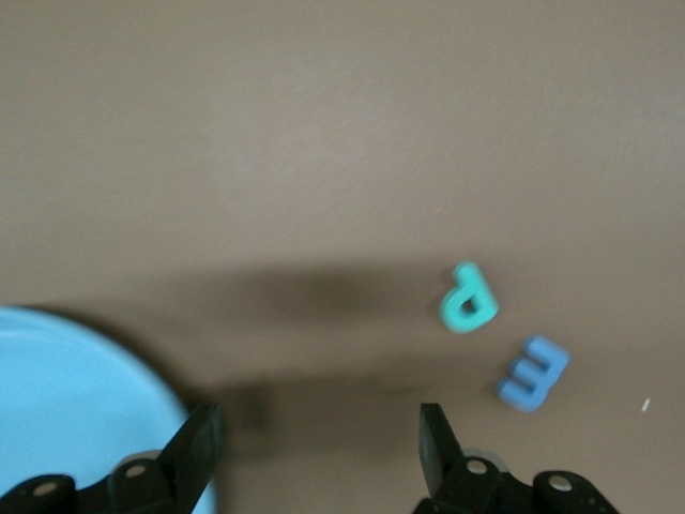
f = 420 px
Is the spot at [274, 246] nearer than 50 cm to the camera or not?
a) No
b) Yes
b

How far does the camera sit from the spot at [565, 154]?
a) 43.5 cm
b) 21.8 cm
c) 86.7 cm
b

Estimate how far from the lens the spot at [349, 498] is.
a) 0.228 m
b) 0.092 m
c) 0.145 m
a

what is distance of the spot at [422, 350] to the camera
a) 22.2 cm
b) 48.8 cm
a

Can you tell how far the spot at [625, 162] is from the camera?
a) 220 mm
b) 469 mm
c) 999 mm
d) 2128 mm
a

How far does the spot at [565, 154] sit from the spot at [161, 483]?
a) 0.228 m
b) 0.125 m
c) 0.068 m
a

